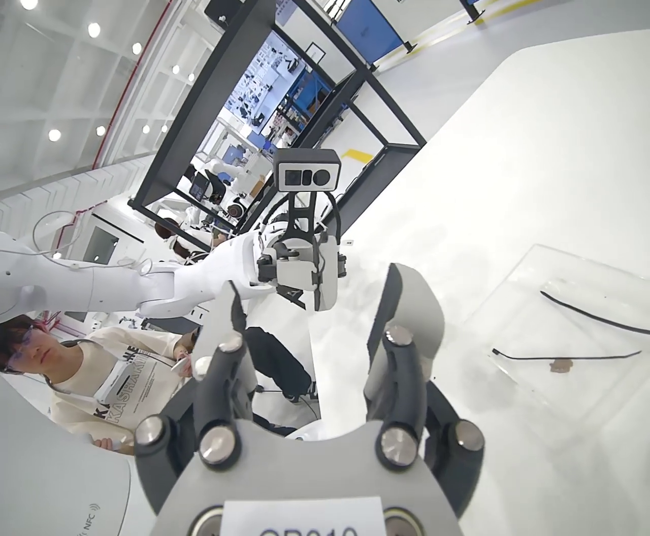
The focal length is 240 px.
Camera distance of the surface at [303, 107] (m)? 3.71 m
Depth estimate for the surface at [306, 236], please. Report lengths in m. 0.32 m
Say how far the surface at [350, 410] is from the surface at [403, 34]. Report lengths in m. 4.14 m
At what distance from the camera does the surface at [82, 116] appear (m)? 2.86 m
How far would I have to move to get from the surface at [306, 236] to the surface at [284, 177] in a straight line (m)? 0.09 m
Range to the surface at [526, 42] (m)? 1.29 m
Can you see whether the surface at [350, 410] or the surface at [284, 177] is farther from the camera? The surface at [350, 410]
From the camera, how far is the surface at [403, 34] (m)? 2.81 m
